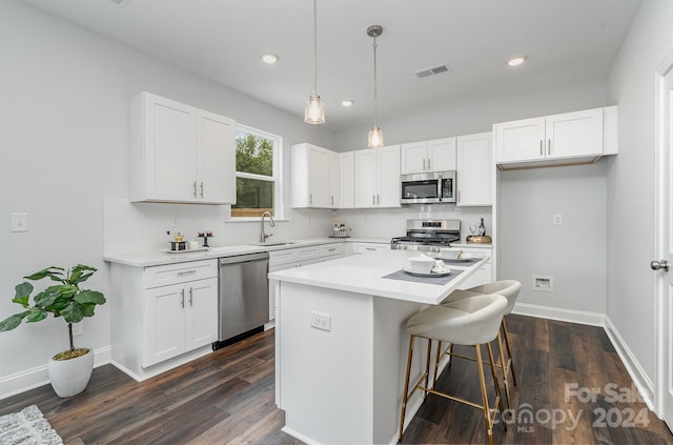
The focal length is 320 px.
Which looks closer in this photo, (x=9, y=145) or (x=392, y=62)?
(x=9, y=145)

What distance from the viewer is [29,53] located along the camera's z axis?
235 centimetres

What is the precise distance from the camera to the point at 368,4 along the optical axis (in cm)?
236

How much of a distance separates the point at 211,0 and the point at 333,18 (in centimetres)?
90

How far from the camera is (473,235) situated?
4.25m

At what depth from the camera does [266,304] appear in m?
3.39

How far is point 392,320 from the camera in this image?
5.63 ft

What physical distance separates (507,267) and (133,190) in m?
4.28

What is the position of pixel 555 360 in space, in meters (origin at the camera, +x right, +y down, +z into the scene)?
(1.85, 1.16, 2.71)

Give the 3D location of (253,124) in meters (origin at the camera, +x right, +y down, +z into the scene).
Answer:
(-1.07, -1.26, 4.14)

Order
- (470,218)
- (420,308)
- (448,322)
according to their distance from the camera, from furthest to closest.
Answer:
1. (470,218)
2. (420,308)
3. (448,322)

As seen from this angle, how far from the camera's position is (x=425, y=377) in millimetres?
2021

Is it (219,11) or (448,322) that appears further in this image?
(219,11)

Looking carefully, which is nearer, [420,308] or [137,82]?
[420,308]

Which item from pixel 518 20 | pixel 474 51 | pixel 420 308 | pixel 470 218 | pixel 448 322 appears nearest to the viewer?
pixel 448 322

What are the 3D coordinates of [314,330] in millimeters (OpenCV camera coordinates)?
(-114, 574, 1700)

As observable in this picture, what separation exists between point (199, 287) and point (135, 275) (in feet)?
1.65

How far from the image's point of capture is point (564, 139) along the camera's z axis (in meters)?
3.30

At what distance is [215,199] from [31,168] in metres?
1.37

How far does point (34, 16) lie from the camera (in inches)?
93.1

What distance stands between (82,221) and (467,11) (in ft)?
11.3

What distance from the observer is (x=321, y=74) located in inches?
136

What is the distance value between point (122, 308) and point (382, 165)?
3.57 m
